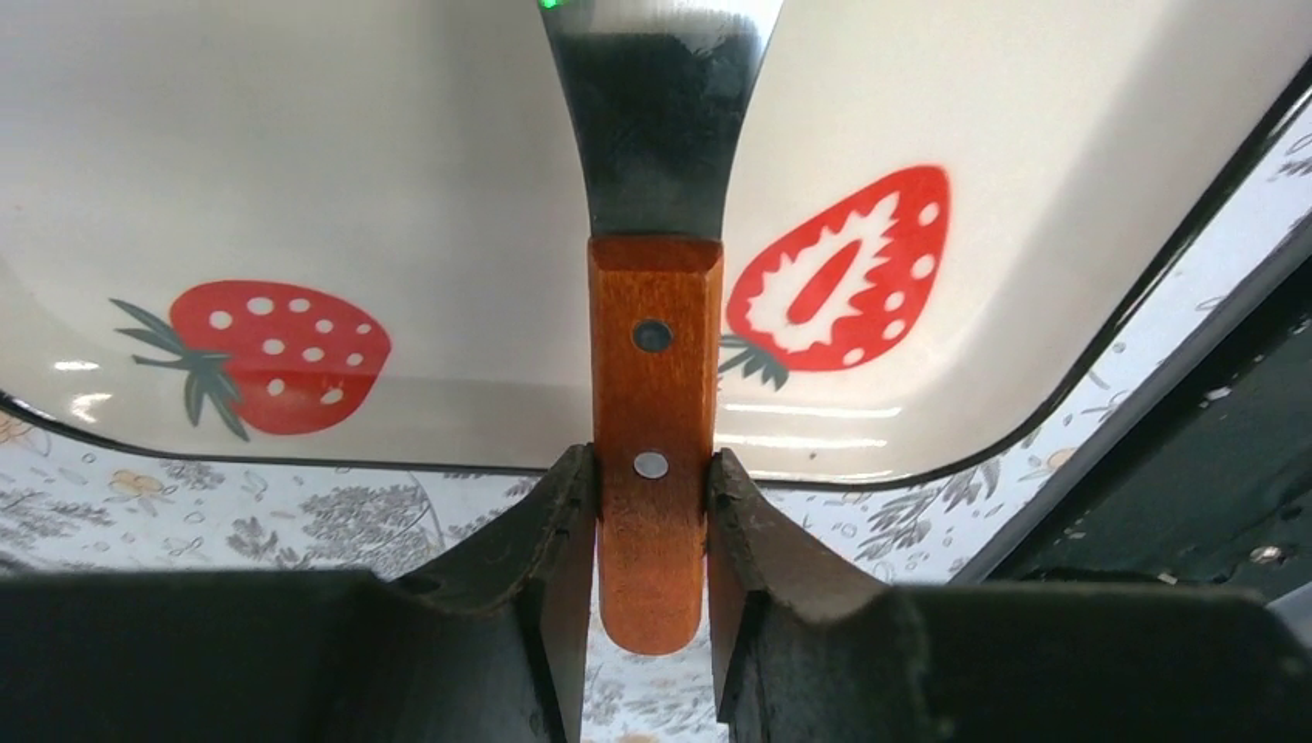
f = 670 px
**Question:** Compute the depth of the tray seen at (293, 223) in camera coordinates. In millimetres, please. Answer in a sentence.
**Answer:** Seen from the camera, the tray seen at (293, 223) lies at a depth of 139 mm.

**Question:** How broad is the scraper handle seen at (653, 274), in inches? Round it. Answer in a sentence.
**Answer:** Width-wise, the scraper handle seen at (653, 274) comes in at 1 in.

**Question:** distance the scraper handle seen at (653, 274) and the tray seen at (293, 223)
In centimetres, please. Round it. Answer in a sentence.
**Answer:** The distance of the scraper handle seen at (653, 274) from the tray seen at (293, 223) is about 8 cm.

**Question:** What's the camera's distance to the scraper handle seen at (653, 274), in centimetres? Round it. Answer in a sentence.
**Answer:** The estimated depth of the scraper handle seen at (653, 274) from the camera is 11 cm.

